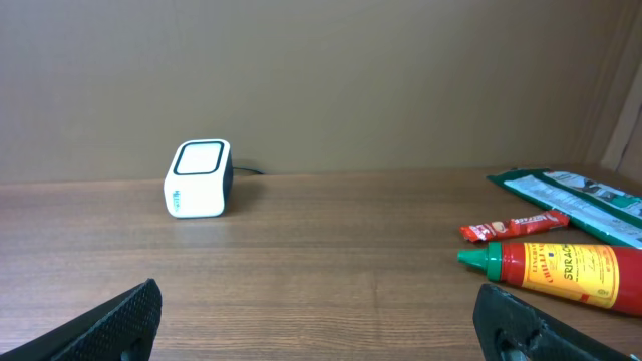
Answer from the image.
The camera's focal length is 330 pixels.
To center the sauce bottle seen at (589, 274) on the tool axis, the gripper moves 25.6 centimetres to the right and 13.7 centimetres down.
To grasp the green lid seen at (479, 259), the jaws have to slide right.
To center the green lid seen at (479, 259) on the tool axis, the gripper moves 17.8 centimetres to the right and 15.8 centimetres down.
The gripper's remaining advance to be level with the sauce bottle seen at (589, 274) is 17.1 centimetres.
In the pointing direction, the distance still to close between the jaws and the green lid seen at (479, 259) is 21.9 centimetres.
